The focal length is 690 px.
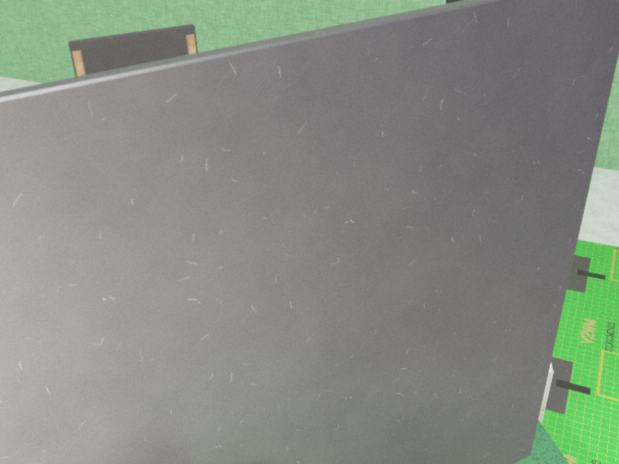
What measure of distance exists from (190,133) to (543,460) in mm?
533

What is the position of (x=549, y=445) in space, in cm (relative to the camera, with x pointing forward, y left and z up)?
(66.4, -22.7, -20.3)

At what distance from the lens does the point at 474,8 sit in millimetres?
297

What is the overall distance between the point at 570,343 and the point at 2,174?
29.40 inches

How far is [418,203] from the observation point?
0.34 metres

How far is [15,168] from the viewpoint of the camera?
0.758 ft

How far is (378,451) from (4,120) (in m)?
0.30

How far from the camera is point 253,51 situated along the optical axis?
25.5 cm

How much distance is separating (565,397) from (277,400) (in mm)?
511

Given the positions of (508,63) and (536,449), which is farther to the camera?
(536,449)

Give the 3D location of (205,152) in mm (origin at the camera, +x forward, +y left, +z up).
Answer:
(265, 40, 31)

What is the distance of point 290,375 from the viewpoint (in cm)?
34.8

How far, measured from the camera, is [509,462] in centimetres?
50.8

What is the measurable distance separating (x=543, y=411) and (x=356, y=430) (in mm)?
392

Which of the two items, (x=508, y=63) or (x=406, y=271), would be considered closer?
(x=508, y=63)

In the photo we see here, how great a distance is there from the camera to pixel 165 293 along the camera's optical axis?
28.6 cm

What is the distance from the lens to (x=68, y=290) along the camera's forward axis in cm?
26.3

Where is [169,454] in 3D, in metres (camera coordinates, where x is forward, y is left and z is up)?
(0.332, 0.068, -0.108)

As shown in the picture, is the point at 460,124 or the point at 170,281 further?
the point at 460,124

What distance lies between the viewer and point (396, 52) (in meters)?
0.29

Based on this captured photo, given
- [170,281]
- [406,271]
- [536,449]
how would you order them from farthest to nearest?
[536,449] > [406,271] > [170,281]

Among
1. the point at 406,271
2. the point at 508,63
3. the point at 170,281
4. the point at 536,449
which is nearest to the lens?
the point at 170,281

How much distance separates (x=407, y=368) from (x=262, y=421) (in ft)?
0.30
